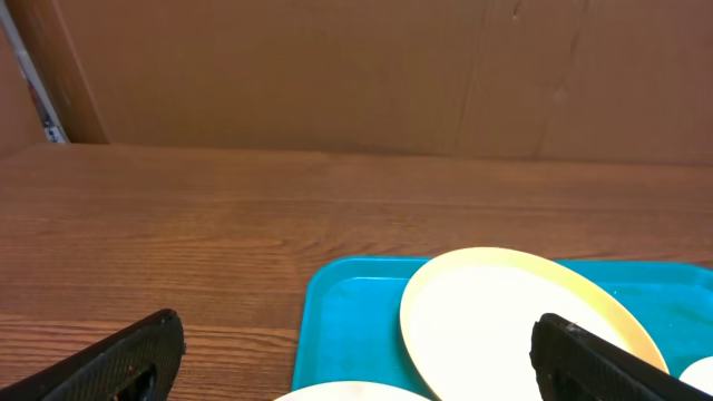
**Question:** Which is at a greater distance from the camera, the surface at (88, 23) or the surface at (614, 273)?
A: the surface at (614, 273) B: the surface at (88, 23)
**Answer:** B

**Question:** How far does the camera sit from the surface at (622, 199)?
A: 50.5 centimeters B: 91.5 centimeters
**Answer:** A

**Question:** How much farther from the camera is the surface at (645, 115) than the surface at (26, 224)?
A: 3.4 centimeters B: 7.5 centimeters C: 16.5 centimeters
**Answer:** C

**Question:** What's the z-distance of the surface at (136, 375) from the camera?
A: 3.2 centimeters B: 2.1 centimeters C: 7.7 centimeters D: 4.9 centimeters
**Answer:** C

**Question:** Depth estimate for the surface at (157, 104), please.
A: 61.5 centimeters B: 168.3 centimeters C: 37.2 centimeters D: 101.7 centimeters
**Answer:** A

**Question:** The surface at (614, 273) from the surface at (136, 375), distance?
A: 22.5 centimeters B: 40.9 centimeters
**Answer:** B

